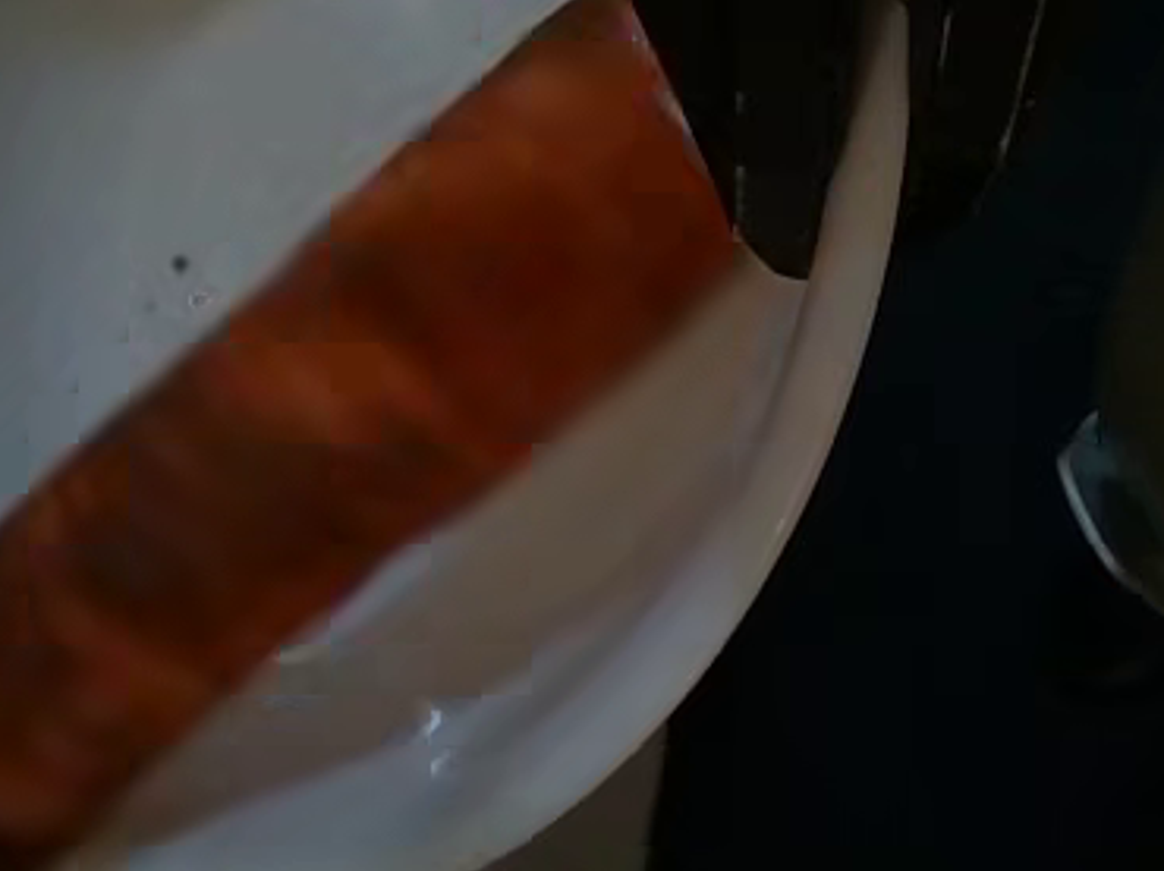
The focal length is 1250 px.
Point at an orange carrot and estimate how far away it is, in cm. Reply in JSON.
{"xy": [322, 457], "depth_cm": 12.0}
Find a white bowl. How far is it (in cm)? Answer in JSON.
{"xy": [199, 45], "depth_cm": 16.3}
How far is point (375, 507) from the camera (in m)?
0.124
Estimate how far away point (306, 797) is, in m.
0.126
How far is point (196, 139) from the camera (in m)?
0.163
